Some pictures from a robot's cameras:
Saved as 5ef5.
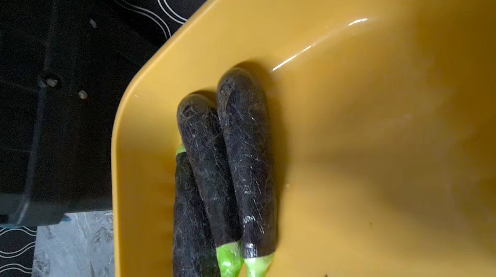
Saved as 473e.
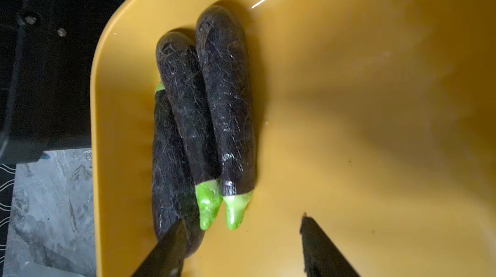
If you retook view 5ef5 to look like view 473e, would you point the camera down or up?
Down.
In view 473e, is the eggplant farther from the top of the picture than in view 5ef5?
No.
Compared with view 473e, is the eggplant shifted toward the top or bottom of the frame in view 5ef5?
Bottom.
